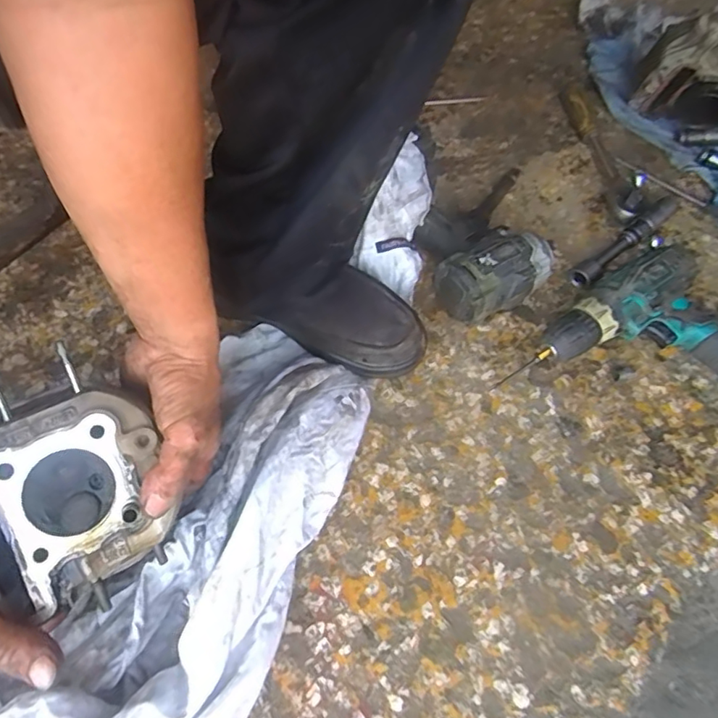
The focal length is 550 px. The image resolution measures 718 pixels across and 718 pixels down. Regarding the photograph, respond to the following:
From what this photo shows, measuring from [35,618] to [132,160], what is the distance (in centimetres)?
27.0

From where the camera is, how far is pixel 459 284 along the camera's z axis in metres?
0.52

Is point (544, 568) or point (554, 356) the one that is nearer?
point (544, 568)

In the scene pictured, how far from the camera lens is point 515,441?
50.7 cm

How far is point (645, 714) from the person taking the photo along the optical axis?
41.3 centimetres

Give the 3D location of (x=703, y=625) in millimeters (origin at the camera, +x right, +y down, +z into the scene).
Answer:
(260, 200, 440)

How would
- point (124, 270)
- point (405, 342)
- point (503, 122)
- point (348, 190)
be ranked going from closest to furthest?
point (124, 270)
point (348, 190)
point (405, 342)
point (503, 122)

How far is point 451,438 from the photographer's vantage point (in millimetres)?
505

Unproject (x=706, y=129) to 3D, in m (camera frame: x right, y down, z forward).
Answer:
(0.450, -0.300, 0.703)

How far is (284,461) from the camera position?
1.462ft

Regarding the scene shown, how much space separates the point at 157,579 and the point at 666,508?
1.364 ft

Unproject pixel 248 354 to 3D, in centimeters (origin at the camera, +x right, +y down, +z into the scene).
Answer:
(-11.0, -0.5, 53.5)

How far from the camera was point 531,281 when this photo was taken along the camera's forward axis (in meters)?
0.53

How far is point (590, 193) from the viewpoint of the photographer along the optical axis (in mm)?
672

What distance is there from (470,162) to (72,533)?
592 mm

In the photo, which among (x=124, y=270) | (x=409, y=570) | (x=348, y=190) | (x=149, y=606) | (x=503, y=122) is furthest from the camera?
(x=503, y=122)

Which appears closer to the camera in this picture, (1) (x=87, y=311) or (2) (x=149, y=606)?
(2) (x=149, y=606)

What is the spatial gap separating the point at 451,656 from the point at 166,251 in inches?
13.80

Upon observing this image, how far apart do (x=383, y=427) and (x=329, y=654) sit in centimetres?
18.3

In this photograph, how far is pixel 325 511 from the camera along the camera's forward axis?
45.0cm

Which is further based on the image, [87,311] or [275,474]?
[87,311]

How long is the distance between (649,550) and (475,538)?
0.14m

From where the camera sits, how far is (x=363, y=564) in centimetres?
45.0
